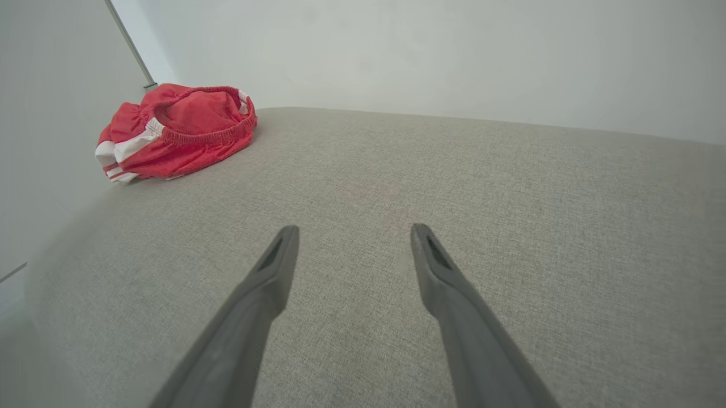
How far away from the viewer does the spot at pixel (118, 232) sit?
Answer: I'd say 32 cm.
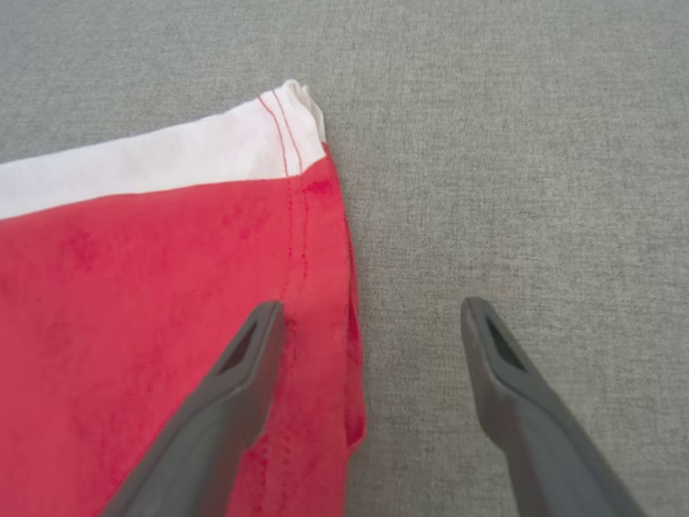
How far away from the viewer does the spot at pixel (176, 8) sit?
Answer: I'd say 22 cm.
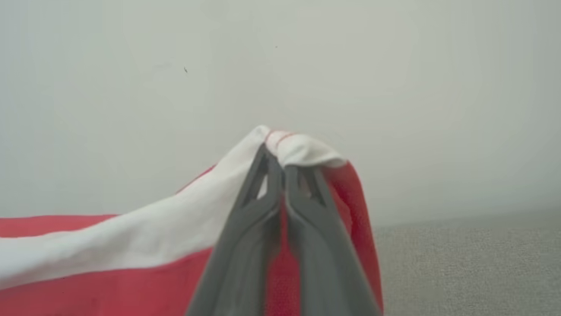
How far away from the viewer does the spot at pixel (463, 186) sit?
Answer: I'd say 56 cm.
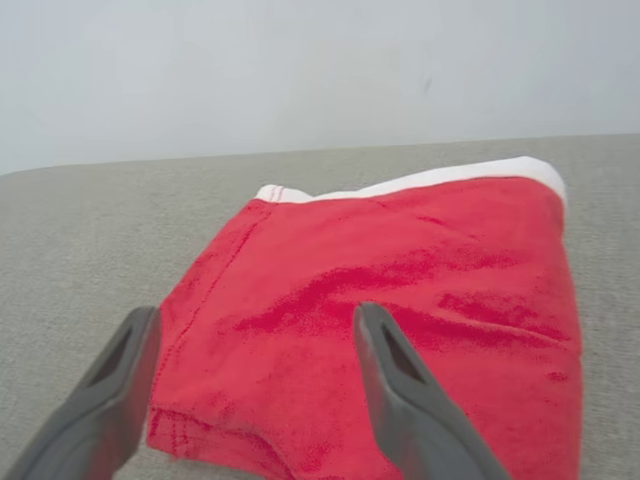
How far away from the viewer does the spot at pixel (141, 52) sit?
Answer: I'd say 62 cm.
